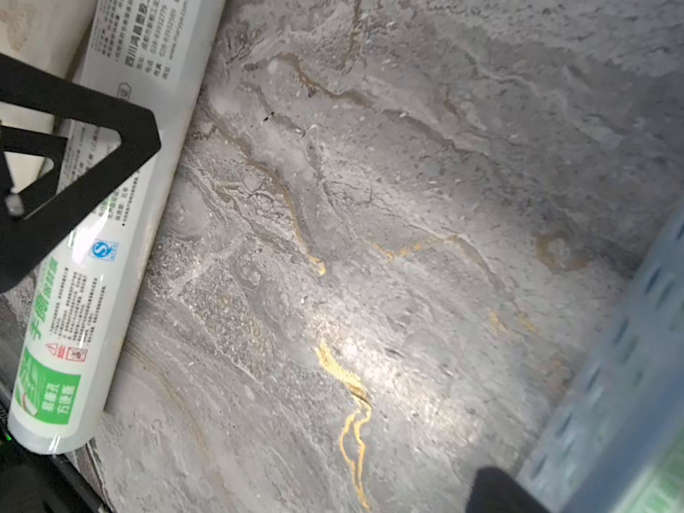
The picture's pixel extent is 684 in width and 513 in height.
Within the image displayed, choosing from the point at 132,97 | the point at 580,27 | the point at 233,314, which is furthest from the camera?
the point at 233,314

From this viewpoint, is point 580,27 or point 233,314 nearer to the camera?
point 580,27

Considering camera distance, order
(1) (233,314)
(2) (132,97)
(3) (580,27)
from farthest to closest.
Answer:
(1) (233,314), (2) (132,97), (3) (580,27)

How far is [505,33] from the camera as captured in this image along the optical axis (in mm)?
160

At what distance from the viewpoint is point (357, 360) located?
194mm

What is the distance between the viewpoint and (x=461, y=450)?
0.184 m

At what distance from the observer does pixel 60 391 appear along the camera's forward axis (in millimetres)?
211

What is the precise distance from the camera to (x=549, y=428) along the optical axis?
0.557 feet

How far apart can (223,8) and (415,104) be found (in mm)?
93

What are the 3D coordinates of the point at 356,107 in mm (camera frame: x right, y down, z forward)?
(4, -53, 180)

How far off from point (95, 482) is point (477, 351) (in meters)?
0.233

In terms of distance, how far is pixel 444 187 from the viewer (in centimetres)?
17.2

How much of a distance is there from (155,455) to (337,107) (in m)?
0.193

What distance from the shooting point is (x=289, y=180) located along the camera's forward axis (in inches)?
7.64

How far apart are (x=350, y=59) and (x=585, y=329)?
0.116 meters

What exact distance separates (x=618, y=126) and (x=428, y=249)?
65 mm

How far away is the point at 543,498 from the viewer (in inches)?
6.59

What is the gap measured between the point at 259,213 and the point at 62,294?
0.317ft

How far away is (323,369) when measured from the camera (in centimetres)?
20.0

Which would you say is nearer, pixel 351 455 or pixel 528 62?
pixel 528 62

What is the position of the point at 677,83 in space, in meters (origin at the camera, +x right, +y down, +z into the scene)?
(0.091, -0.045, 0.147)

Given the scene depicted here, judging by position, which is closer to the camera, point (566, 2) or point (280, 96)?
point (566, 2)

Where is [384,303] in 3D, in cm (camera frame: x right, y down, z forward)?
(1.4, 1.6, 18.6)
